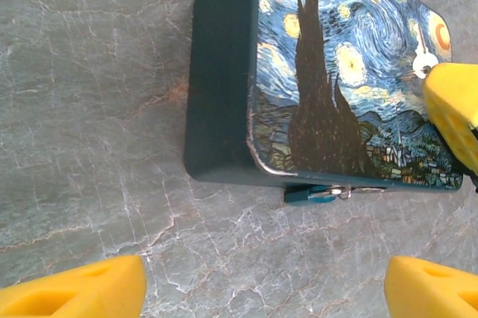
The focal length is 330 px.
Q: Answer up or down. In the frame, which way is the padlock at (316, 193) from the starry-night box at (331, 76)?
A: down
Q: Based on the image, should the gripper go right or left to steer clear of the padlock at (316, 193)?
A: left
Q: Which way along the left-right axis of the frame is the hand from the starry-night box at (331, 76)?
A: left
